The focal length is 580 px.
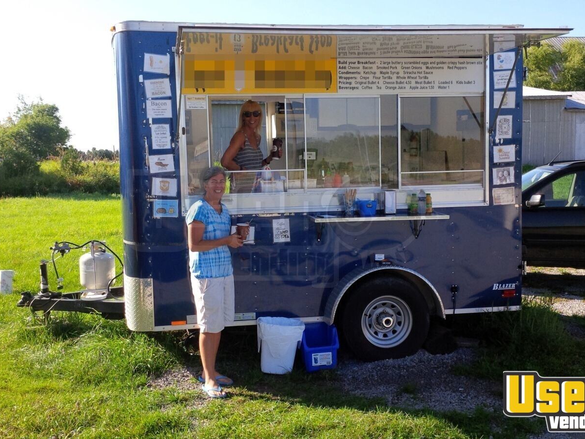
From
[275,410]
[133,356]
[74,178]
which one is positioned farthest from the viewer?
[74,178]

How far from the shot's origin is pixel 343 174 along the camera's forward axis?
4965 millimetres

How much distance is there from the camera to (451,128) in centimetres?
504

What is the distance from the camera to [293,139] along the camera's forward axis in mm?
4880

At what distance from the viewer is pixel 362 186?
5011 millimetres

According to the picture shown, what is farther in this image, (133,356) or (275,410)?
(133,356)

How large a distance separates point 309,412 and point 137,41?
3.04 m

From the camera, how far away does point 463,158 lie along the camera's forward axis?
506 centimetres

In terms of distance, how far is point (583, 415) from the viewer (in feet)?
13.4

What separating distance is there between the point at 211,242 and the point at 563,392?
285 centimetres

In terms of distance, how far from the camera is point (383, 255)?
497cm

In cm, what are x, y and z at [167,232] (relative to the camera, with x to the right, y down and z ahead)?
(-100, 10, 464)

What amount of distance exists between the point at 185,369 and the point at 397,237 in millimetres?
2128

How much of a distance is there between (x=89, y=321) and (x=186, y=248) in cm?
188

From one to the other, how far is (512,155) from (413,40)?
1380mm

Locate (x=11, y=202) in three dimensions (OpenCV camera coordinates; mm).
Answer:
(-9811, -605, 20071)

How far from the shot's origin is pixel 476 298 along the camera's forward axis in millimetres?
5130

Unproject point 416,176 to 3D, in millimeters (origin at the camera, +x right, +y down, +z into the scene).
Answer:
(1070, -372, 5019)

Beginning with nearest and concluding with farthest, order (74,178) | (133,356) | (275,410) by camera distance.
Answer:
(275,410) < (133,356) < (74,178)

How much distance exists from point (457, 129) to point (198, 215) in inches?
93.5

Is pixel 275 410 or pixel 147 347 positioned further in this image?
pixel 147 347

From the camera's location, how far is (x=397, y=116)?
16.3 ft

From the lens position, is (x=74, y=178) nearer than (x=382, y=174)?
No
